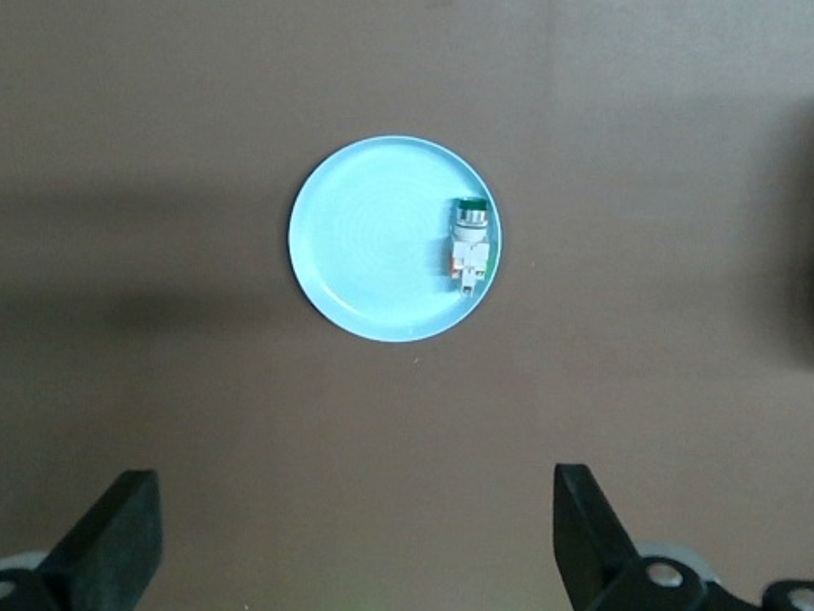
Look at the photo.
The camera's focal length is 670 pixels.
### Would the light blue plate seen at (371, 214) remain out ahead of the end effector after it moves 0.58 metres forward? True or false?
false

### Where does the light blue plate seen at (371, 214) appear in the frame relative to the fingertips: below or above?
above

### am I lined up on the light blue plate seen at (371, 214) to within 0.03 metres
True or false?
false

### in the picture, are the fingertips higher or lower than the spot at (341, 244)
lower

